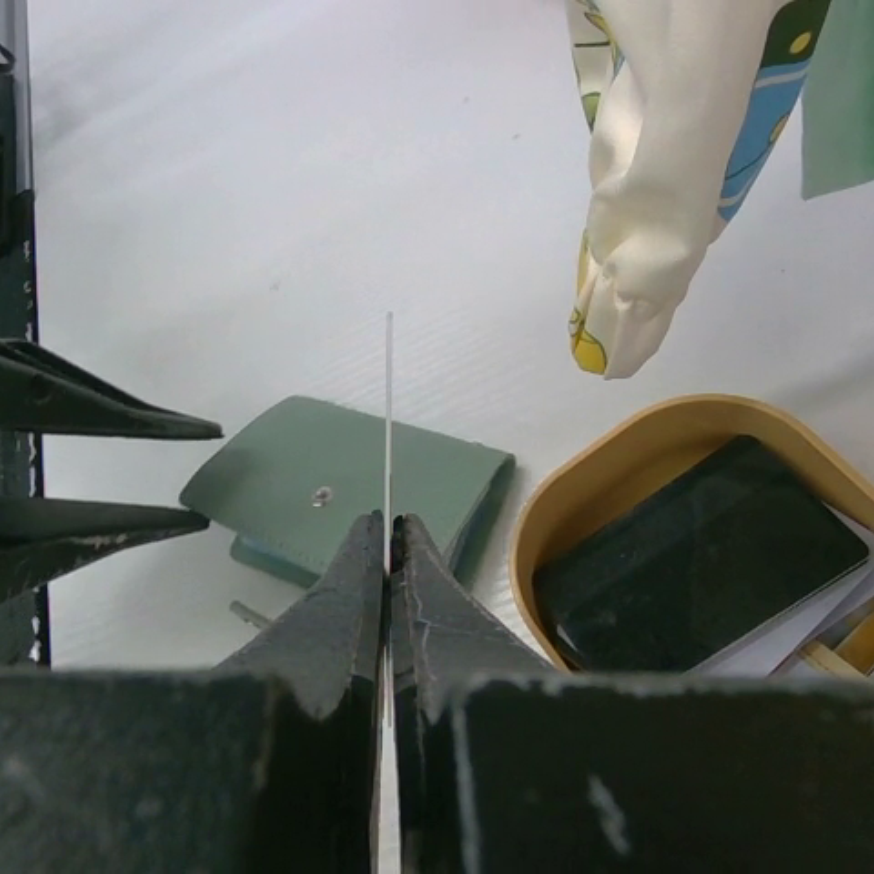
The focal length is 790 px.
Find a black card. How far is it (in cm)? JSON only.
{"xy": [731, 545], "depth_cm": 23.8}
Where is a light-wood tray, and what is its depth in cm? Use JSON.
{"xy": [665, 437], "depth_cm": 25.7}
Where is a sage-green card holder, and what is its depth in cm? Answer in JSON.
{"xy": [290, 481], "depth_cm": 30.4}
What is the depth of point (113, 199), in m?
0.473
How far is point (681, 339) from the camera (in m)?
0.306
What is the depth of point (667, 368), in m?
0.302
